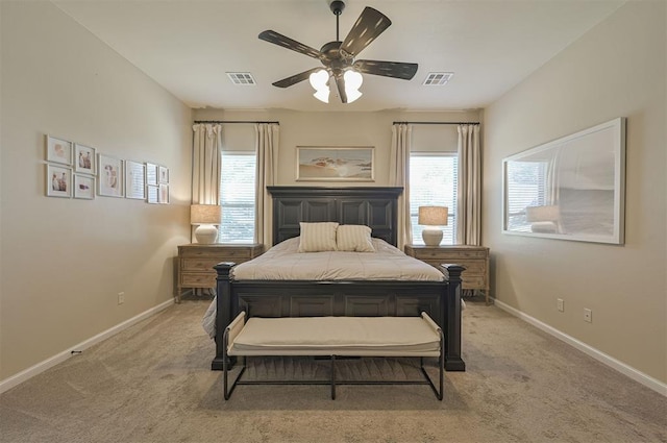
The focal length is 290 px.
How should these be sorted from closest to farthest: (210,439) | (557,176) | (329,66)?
(210,439) → (329,66) → (557,176)

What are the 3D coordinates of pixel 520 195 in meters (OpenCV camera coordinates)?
(2.41, -0.34, 3.74)

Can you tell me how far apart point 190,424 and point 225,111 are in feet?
14.4

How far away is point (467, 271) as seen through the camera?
168 inches

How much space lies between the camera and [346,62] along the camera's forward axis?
237cm

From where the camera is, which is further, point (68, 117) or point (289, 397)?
point (68, 117)

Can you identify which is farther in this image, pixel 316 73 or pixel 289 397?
pixel 316 73

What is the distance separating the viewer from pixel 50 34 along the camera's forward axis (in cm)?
245

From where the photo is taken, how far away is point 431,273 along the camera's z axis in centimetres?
246

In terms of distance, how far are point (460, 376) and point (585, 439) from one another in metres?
0.78

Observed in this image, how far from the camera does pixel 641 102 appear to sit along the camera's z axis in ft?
7.52

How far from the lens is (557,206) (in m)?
3.09

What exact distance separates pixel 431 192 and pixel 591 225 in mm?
2324

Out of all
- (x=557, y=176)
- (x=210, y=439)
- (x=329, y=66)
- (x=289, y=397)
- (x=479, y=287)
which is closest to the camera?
(x=210, y=439)

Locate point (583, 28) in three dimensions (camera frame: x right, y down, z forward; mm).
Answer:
(2344, -1810, 2723)

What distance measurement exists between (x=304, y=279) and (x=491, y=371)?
1736 mm

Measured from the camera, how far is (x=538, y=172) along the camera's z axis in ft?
11.1

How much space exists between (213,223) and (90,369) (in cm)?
235

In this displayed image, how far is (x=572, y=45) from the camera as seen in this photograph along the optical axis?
2.93 meters

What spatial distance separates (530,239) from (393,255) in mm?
1735

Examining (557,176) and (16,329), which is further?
(557,176)

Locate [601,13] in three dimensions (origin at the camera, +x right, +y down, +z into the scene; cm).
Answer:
(233, -181, 252)

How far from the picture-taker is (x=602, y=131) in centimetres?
258
